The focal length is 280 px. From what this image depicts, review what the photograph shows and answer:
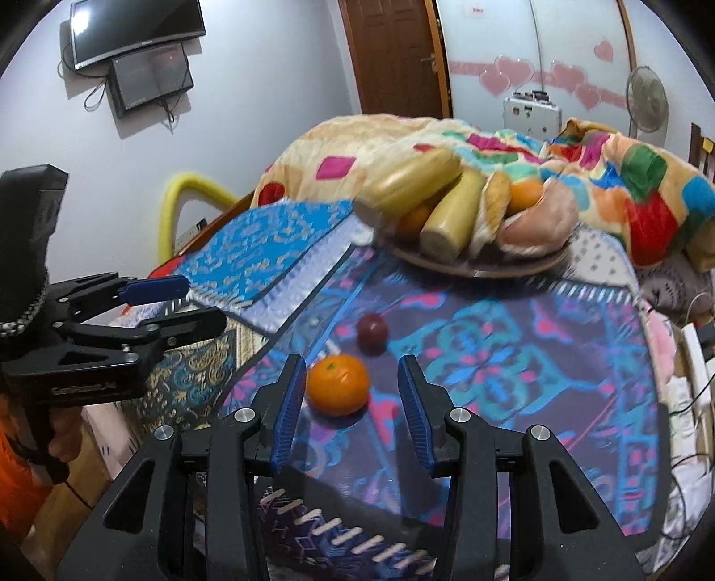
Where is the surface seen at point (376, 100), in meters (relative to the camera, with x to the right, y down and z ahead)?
(0.262, -1.901, 2.194)

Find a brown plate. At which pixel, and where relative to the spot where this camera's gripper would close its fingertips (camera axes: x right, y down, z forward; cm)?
(513, 267), offset (12.2, -5.8, 5.2)

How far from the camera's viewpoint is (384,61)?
6.098 feet

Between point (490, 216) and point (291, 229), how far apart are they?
22.9 centimetres

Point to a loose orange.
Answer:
[338, 384]

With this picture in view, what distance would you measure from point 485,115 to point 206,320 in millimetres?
2097

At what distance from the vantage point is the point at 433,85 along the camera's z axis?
1.846 metres

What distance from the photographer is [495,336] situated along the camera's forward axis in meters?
0.157

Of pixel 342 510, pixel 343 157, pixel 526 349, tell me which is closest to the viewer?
pixel 342 510

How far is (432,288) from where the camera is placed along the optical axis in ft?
0.643

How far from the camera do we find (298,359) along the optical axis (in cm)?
10.9

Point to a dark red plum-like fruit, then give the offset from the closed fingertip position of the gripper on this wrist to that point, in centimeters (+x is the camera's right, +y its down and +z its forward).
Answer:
(372, 333), offset (1.2, -1.5, 3.3)

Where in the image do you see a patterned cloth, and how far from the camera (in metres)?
(513, 357), 0.143 metres

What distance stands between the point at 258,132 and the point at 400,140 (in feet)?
3.704

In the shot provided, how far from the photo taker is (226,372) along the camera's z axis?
16.8cm

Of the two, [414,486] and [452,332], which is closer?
[414,486]

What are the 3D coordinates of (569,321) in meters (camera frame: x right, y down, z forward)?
(0.157, 0.018, 0.150)

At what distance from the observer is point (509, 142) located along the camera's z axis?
0.725m

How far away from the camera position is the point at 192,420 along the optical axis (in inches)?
5.63

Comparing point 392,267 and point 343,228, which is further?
point 343,228

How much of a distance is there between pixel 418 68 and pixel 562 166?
2.213 metres
